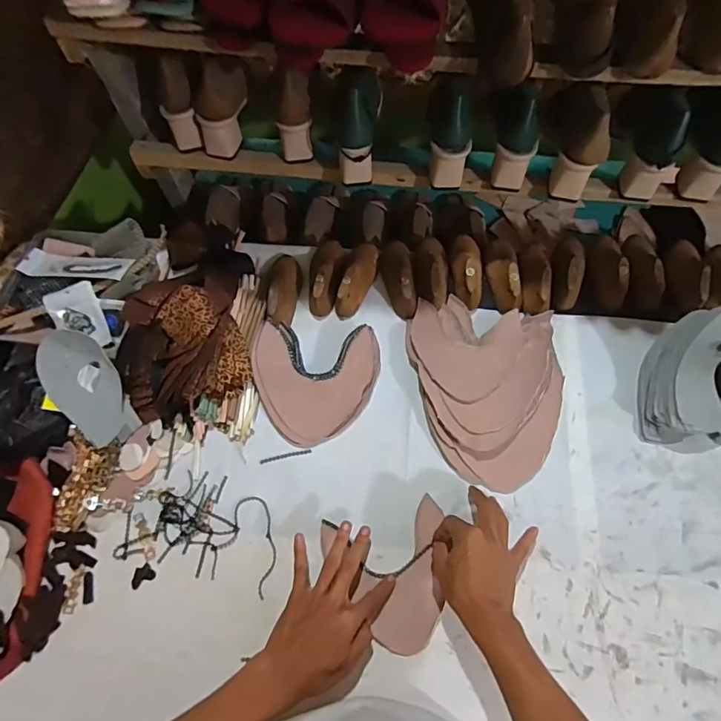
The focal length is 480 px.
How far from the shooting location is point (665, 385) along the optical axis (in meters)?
0.640

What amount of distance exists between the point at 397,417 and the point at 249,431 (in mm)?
212

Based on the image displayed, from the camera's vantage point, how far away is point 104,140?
3.252 ft

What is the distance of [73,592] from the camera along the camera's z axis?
59.5 centimetres

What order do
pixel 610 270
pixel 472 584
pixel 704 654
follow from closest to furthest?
pixel 472 584 → pixel 704 654 → pixel 610 270

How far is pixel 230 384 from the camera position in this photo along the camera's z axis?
2.193 ft

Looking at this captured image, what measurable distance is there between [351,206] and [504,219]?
12.63 inches

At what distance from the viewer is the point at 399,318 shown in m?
0.750

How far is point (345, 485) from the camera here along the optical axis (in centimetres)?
64.5

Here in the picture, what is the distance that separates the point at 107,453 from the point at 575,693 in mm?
652

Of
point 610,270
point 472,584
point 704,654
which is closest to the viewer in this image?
point 472,584

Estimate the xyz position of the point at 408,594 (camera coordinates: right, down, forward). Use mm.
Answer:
(59, 286, 583)

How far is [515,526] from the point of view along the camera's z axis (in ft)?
1.994

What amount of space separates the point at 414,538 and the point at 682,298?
0.531 metres

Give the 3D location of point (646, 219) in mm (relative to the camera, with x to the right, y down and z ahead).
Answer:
(588, -289, 980)

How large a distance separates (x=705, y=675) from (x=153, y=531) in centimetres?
68.2

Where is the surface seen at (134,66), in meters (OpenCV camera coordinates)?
(-0.340, -0.443, 0.719)

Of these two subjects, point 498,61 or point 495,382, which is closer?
point 498,61

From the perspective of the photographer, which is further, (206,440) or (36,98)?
(36,98)

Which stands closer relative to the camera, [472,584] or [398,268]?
[472,584]

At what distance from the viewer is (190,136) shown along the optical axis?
0.720 m

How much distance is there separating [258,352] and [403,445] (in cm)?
24.3

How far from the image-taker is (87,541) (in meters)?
0.621
